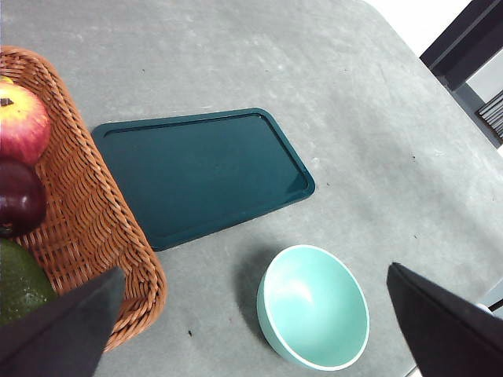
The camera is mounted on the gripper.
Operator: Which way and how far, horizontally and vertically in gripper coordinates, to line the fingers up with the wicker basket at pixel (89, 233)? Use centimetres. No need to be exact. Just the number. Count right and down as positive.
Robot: (-15, 8)
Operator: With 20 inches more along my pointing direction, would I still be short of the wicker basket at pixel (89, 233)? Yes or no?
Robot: no
